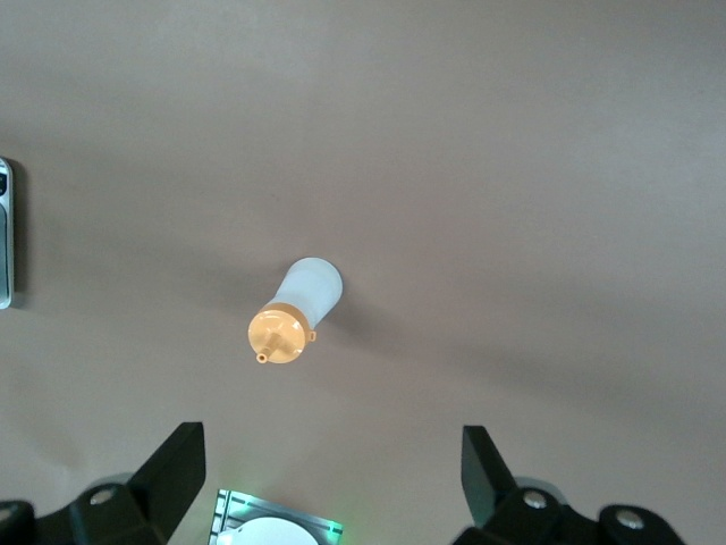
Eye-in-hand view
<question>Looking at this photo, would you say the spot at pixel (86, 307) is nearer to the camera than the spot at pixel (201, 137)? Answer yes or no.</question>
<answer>no</answer>
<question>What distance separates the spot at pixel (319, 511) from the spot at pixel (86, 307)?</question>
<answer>around 440mm</answer>
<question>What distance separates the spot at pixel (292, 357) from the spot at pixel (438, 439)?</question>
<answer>around 290mm</answer>
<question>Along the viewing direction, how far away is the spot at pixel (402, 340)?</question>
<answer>around 551mm</answer>
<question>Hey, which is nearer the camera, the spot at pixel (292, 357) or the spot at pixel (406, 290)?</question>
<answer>the spot at pixel (292, 357)</answer>
